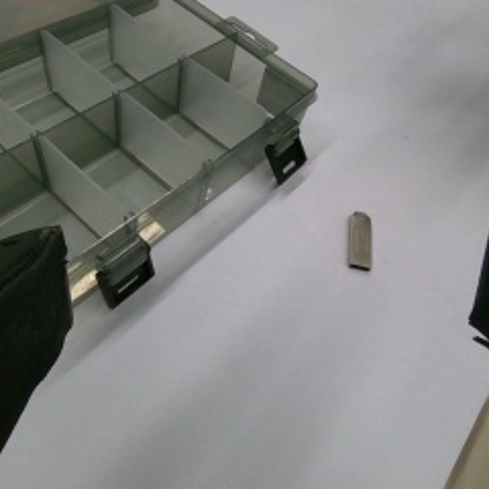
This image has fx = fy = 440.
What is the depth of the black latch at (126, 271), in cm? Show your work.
Actual size ≈ 2.8 cm
Edge pixels: (97, 287), (150, 259)
Size in the image = √((150 - 97)² + (287 - 259)²) = 60 px
Distance = focal length × actual size / size in the image = 440 × 2.8 / 60 = 20.5 cm
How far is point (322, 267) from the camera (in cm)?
24.4
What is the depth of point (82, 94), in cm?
25.1
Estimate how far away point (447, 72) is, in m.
0.38
